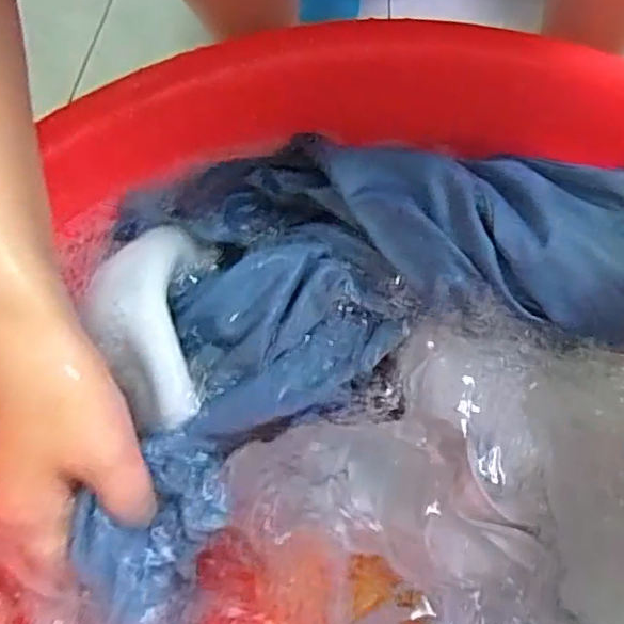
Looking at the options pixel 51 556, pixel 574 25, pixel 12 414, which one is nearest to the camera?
pixel 12 414

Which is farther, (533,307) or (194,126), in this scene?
(194,126)

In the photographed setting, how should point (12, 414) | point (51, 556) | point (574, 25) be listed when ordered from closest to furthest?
point (12, 414) → point (51, 556) → point (574, 25)

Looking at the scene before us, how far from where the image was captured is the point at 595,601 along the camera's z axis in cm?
29.4

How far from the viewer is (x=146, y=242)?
1.236ft

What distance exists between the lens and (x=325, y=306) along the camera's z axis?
1.156 ft

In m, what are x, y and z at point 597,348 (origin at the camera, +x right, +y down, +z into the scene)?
(0.160, 0.021, 0.328)

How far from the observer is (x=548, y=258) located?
31.6cm

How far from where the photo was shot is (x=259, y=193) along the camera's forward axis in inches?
15.40

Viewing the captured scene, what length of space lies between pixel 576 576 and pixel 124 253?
296mm

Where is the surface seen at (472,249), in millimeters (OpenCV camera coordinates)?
(90, -35, 331)

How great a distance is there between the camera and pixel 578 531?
0.312m

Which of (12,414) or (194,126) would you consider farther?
(194,126)

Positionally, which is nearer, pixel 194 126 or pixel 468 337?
pixel 468 337

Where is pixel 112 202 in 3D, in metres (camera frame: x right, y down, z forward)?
(-0.114, -0.068, 0.386)

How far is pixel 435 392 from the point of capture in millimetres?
353

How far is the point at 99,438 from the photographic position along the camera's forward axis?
0.310 meters

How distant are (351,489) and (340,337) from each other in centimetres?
8.5

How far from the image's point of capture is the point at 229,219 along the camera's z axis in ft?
1.276

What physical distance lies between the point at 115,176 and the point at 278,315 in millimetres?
130

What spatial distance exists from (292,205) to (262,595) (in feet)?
0.701

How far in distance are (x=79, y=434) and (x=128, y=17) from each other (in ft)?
1.697

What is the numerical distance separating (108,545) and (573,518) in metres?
0.225
